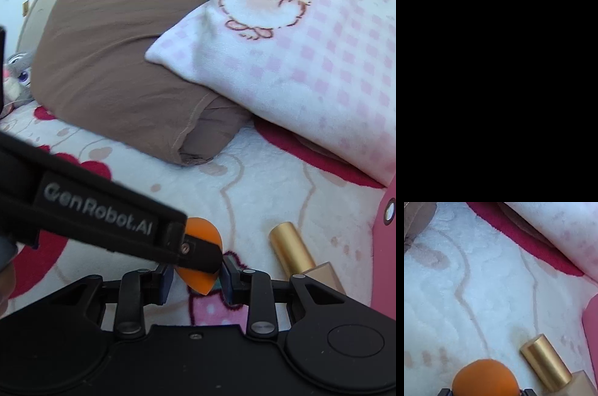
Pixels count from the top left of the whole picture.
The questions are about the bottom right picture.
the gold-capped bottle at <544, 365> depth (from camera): 8.4 in.
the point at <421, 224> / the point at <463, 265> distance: 1.9 in.
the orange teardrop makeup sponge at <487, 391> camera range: 5.3 in.
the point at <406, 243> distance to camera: 7.9 in.
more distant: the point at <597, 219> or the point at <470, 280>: The point at <597, 219>.
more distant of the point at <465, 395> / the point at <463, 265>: The point at <463, 265>.
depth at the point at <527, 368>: 8.5 in.
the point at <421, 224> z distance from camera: 8.3 in.
